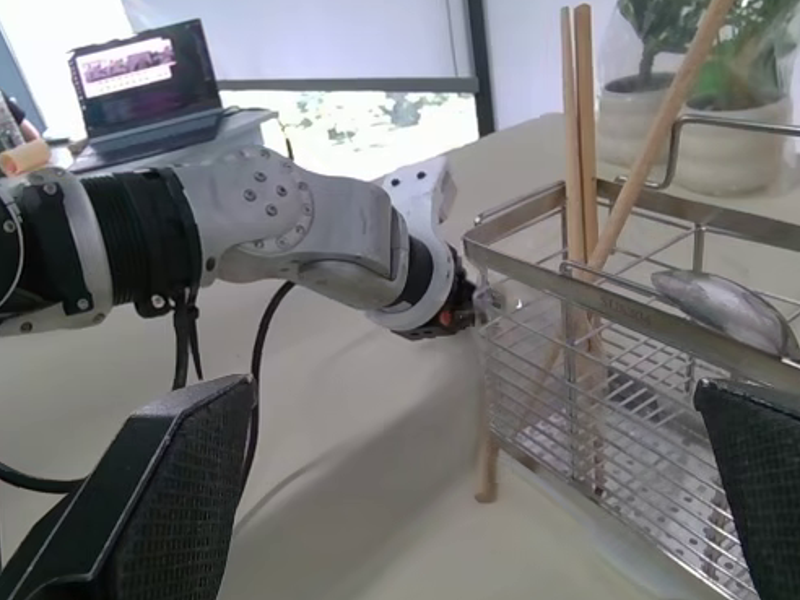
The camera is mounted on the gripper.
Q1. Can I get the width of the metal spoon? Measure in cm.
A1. 1.6

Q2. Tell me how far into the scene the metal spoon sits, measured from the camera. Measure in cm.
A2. 20.0

